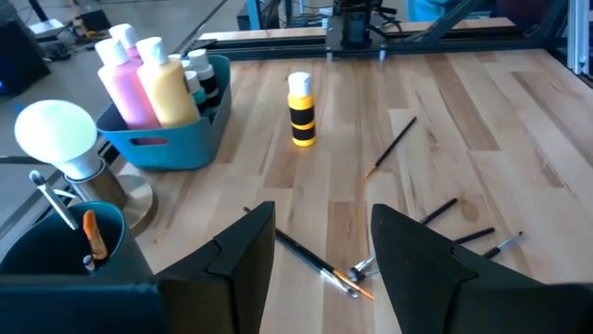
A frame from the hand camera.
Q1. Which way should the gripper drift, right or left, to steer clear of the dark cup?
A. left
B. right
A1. B. right

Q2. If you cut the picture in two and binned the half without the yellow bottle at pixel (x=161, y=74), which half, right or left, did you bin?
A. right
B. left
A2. A. right

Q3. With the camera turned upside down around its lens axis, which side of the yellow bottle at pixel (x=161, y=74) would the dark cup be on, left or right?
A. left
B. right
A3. B. right

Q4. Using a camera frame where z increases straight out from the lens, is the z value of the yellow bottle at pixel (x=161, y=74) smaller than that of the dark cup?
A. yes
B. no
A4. B. no

